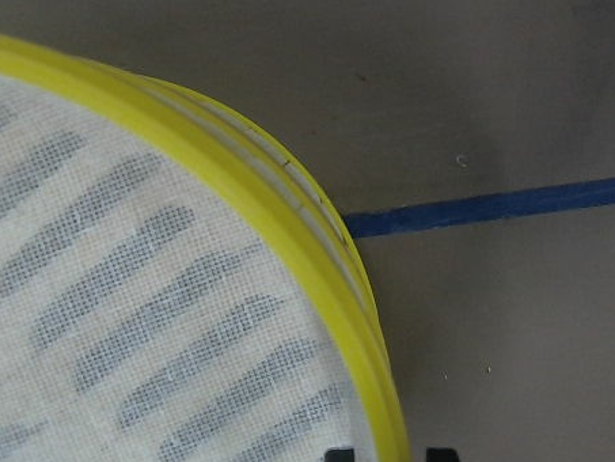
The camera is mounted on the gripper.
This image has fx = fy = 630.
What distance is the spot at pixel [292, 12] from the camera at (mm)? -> 235 mm
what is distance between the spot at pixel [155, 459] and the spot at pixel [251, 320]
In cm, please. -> 4.9 cm
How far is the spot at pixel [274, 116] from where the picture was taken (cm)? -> 24.1 cm
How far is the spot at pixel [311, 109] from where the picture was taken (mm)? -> 240 mm
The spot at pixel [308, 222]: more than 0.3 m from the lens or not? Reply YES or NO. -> NO
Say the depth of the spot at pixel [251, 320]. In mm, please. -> 162 mm
